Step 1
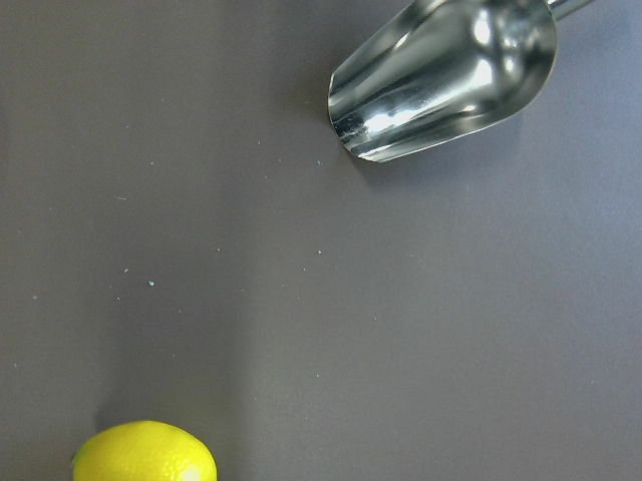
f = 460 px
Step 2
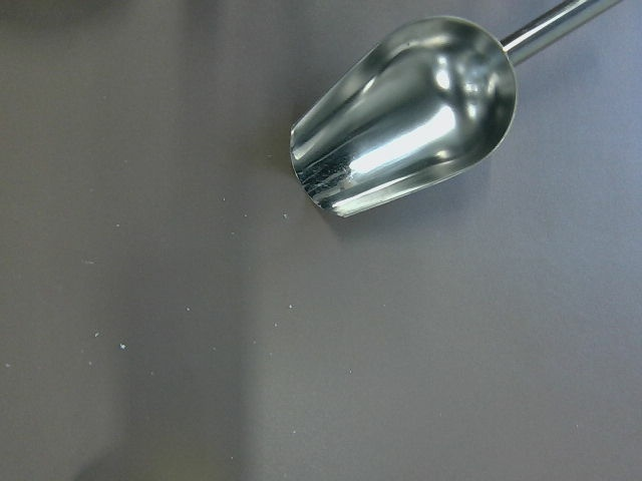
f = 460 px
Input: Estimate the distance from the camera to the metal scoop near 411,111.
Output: about 30.0 cm
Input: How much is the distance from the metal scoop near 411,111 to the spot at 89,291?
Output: about 24.8 cm
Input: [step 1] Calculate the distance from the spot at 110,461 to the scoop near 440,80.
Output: about 31.7 cm
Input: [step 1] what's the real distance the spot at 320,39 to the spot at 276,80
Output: about 4.3 cm
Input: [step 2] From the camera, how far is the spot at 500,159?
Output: about 32.6 cm
